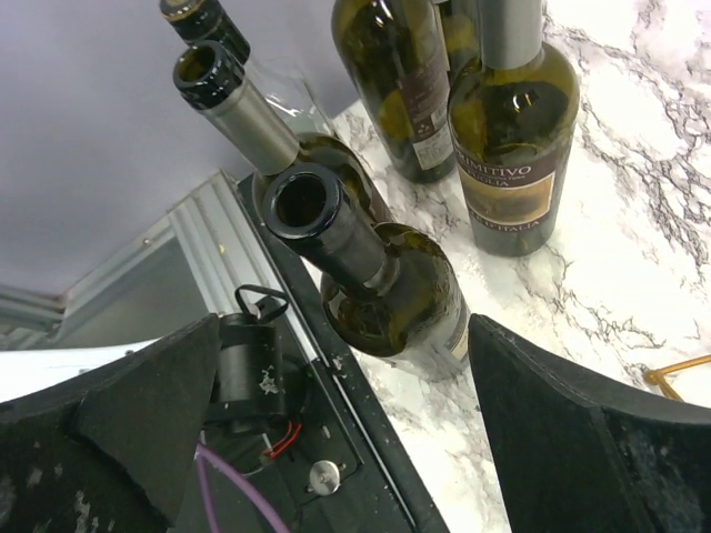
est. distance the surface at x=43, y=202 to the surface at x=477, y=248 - 46.0 cm.
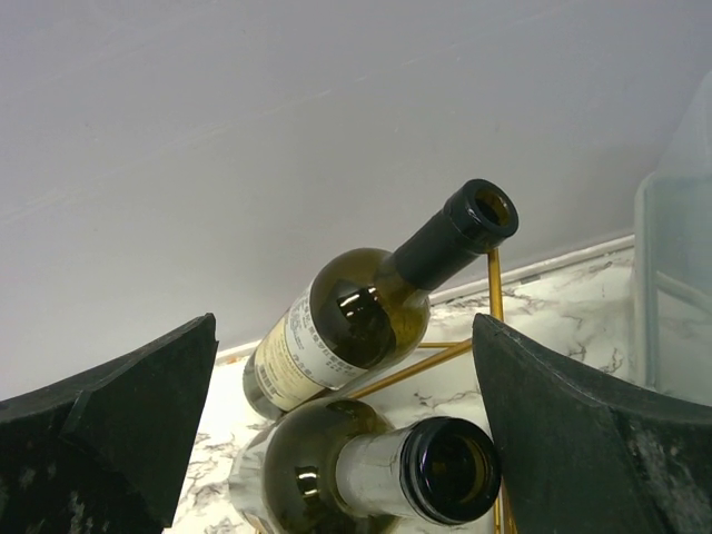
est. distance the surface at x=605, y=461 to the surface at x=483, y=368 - 6.7 cm.
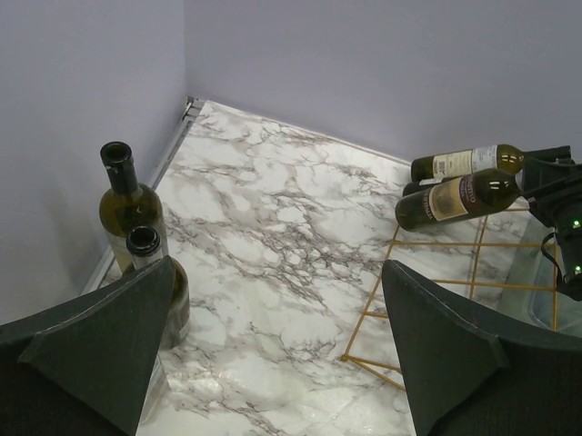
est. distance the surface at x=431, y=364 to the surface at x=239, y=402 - 49.6 cm.
